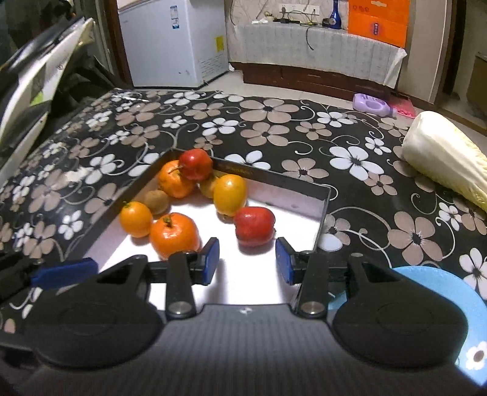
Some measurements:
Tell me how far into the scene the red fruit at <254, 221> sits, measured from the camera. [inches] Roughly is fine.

About 7 inches.

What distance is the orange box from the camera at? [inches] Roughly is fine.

About 38 inches.

